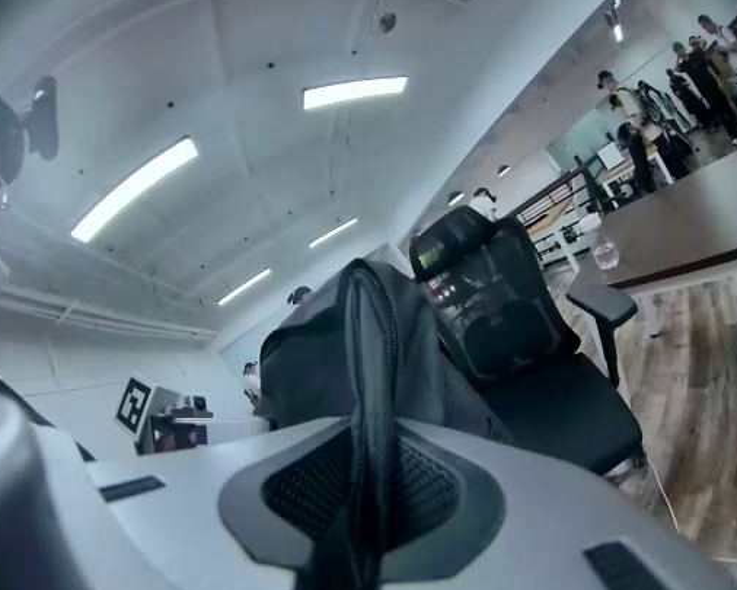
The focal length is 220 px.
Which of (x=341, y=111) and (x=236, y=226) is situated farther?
(x=236, y=226)

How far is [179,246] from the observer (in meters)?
3.039

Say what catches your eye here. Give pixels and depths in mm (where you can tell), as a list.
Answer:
- strap [361, 485]: 85 mm
- bag [347, 356]

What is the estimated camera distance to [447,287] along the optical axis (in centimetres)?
86.3

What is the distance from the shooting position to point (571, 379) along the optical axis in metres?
0.533

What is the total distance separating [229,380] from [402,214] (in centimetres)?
556.2

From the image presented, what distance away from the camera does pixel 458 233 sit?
0.789 m

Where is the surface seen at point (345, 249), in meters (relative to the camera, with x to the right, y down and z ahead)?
(-0.561, -1.127, 5.449)

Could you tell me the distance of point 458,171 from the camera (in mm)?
3463

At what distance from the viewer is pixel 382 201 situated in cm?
520.4

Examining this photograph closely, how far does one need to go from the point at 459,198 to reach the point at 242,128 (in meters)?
5.220

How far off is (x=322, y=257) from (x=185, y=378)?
3.864 meters

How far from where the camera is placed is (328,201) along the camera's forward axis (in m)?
4.974

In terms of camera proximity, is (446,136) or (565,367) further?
(446,136)

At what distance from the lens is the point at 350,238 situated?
546.2 centimetres

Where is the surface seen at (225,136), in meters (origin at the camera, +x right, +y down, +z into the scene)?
(-1.719, -1.937, 2.107)

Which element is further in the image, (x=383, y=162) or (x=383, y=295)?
(x=383, y=162)

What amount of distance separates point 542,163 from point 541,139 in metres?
0.725
